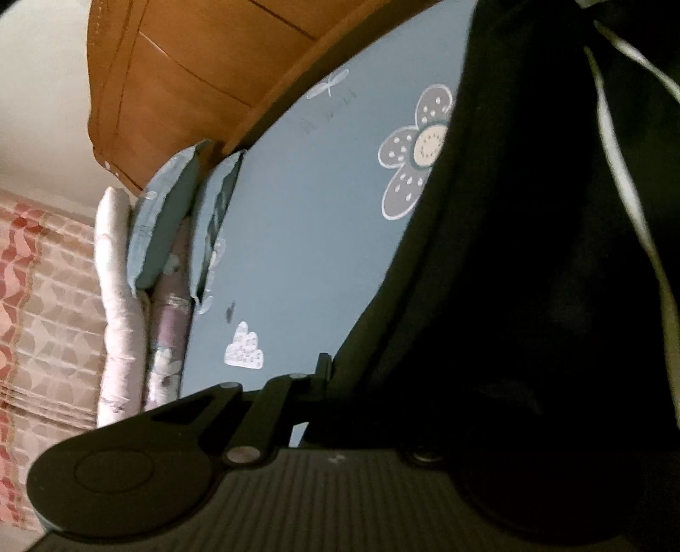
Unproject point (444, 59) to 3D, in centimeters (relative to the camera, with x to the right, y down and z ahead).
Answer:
(11.4, -24.1, 25.9)

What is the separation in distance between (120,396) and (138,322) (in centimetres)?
19.4

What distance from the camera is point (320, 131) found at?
43.6 centimetres

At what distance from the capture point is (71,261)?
1.503 metres

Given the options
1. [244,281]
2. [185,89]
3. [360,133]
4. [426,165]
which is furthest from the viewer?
[185,89]

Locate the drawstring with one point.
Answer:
[616,149]

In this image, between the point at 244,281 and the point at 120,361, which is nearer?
the point at 244,281

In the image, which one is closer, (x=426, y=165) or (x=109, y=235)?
(x=426, y=165)

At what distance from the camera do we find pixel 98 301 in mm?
1611

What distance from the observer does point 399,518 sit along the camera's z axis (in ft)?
0.133

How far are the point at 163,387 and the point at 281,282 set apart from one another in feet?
1.682

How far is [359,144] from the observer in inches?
13.42

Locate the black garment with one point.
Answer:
(531,255)

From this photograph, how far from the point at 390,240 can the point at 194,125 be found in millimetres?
747

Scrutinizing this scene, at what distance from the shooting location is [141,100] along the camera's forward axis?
648mm

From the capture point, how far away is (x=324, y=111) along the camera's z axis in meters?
0.445

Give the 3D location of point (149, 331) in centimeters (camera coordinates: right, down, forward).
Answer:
(-47.0, 11.3, 69.6)

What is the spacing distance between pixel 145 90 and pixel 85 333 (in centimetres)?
162.9

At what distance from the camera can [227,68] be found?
519 mm
